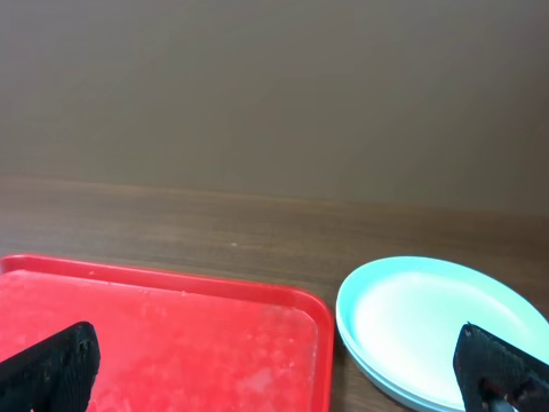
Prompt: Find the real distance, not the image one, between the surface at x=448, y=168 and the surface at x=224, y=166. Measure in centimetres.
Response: 37.0 centimetres.

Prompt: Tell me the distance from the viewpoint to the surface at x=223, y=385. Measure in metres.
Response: 0.298 metres.

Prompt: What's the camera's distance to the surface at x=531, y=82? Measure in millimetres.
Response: 515 millimetres.

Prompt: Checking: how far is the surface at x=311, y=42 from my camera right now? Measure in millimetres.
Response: 545 millimetres.

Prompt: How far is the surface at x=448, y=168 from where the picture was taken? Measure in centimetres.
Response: 58.4 centimetres.

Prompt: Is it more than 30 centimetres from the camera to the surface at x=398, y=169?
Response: Yes.

